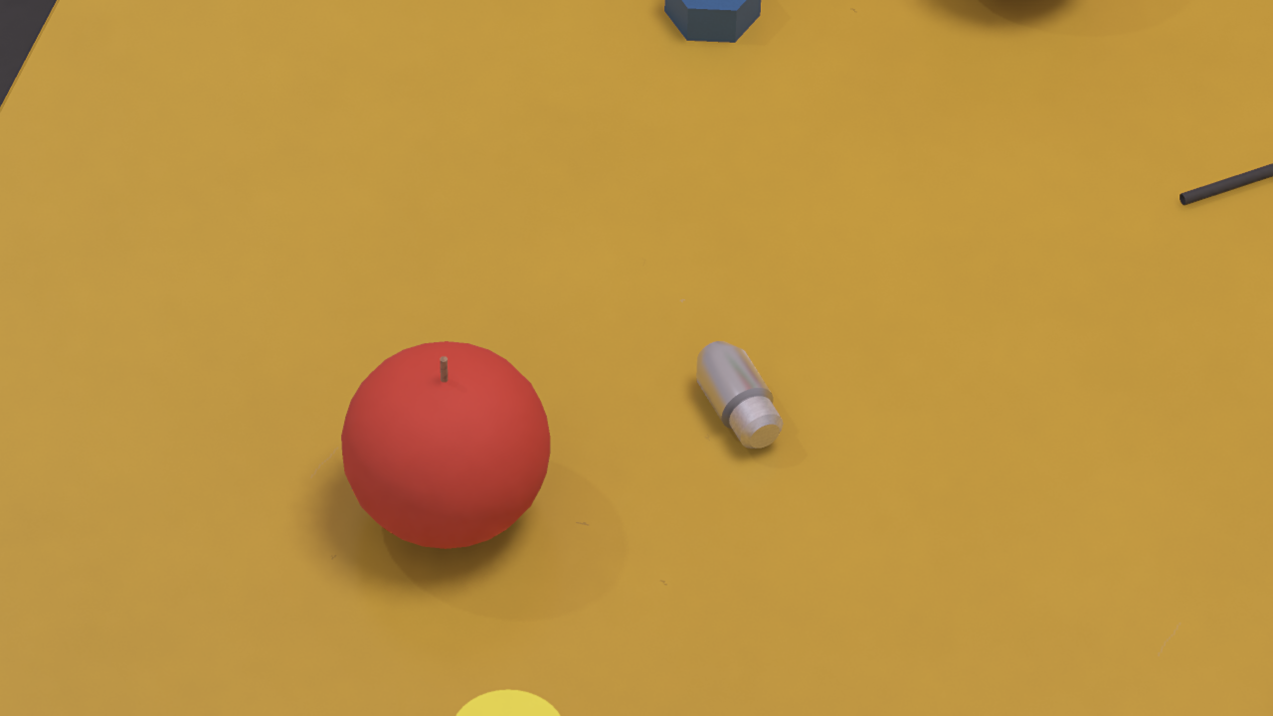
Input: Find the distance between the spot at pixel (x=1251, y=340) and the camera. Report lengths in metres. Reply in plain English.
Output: From where the picture was taken, the spot at pixel (x=1251, y=340) is about 1.48m away.
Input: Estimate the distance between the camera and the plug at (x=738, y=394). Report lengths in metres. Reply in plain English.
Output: The plug at (x=738, y=394) has a depth from the camera of 1.43m.
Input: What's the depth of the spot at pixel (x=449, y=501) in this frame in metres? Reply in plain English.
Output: The picture puts the spot at pixel (x=449, y=501) at a depth of 1.36m.
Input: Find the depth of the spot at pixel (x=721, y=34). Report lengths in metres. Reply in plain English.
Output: In camera coordinates, the spot at pixel (x=721, y=34) has a depth of 1.58m.
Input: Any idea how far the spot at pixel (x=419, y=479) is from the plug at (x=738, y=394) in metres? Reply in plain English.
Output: The vector from the spot at pixel (x=419, y=479) to the plug at (x=738, y=394) has a length of 0.13m.
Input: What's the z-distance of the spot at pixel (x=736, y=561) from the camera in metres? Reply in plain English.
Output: From the lens, the spot at pixel (x=736, y=561) is about 1.40m away.
